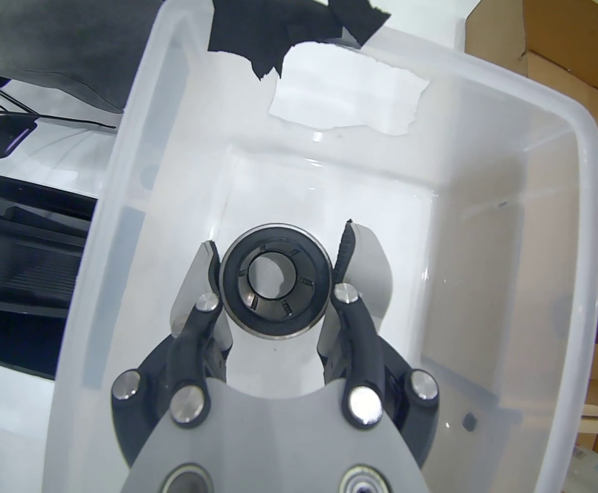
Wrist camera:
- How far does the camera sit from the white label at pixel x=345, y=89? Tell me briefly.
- It's about 11.4 centimetres away.
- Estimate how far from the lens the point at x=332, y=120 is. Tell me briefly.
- It's about 13.9 centimetres away.
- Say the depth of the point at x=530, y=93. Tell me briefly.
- It's 9.6 centimetres away.
